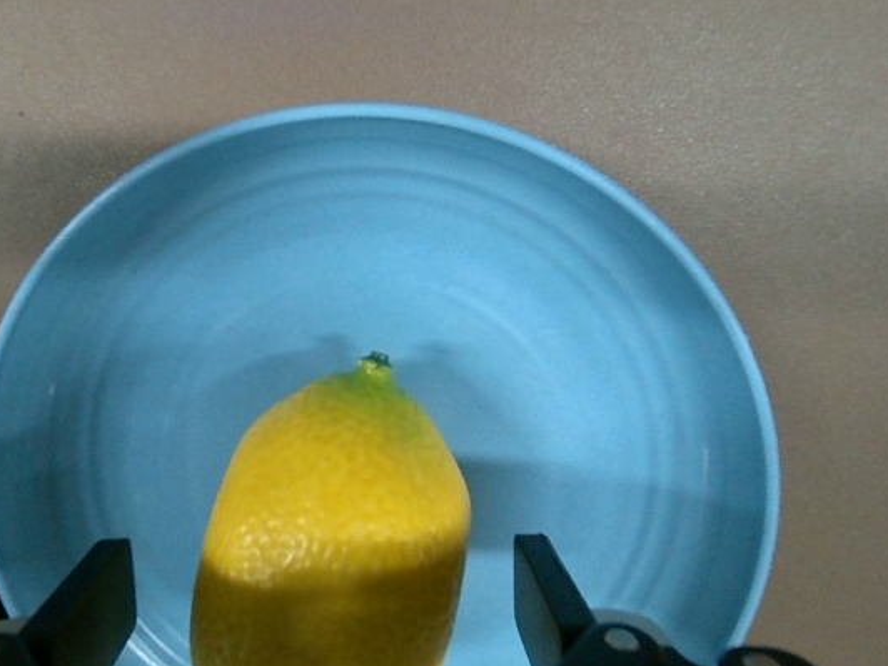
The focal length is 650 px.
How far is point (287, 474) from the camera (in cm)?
12.9
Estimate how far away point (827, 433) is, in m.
0.173
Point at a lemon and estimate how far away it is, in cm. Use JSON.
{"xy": [331, 551], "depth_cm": 12.2}
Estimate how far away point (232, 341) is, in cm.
17.3
